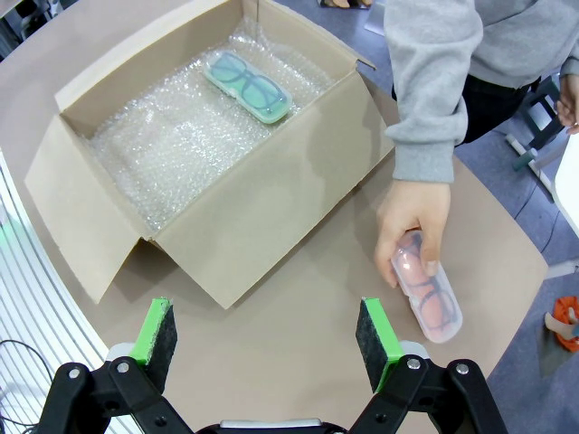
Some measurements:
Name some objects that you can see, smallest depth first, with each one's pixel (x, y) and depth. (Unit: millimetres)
- cardboard box: [226, 240], 369 mm
- orange object: [434, 305], 391 mm
- clear bubble wrap: [170, 143], 457 mm
- green glasses case: [268, 101], 459 mm

